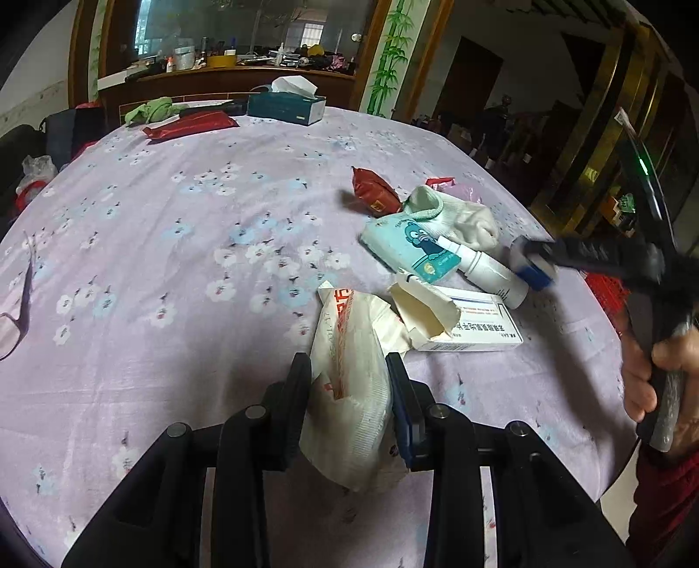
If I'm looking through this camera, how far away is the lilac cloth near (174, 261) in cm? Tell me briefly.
Around 17.3 cm.
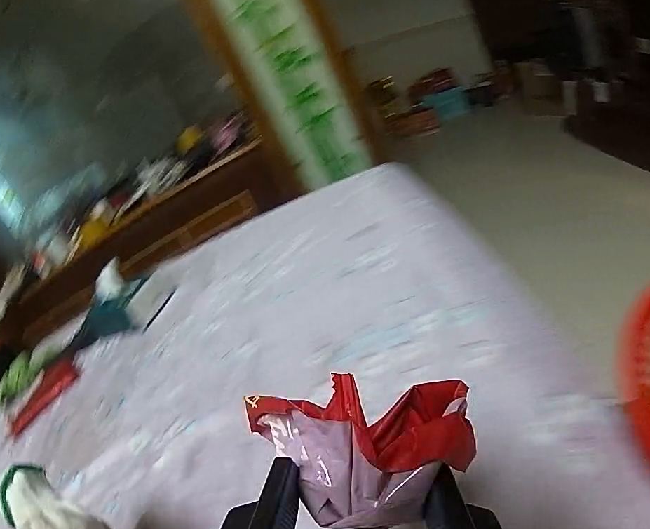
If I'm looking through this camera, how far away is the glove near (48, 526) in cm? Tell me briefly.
Around 14.7 cm.
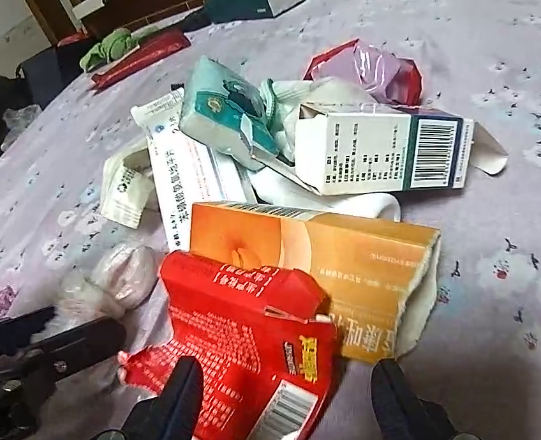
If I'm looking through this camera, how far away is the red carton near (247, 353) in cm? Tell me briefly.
Around 14.6 cm.
